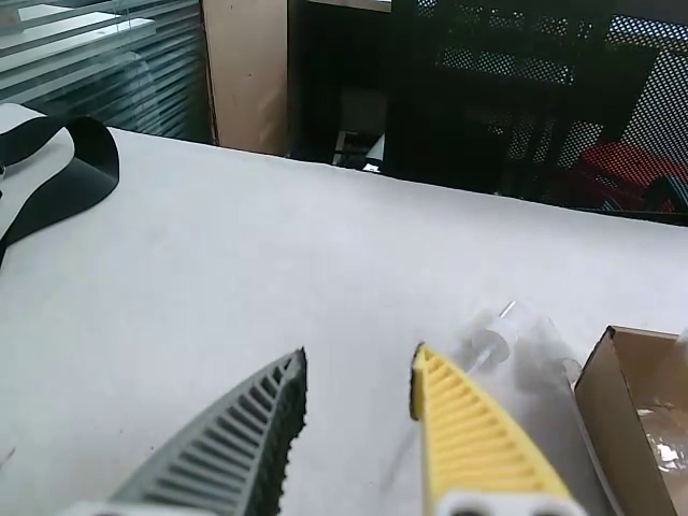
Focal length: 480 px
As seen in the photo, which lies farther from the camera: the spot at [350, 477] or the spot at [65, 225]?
the spot at [65, 225]

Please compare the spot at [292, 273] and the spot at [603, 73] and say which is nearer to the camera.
the spot at [292, 273]

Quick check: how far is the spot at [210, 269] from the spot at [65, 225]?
0.131 meters

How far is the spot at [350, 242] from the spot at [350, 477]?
0.203 meters

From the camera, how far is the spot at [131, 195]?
0.435 meters

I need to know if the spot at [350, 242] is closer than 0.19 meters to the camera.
no

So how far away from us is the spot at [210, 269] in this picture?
0.363 meters

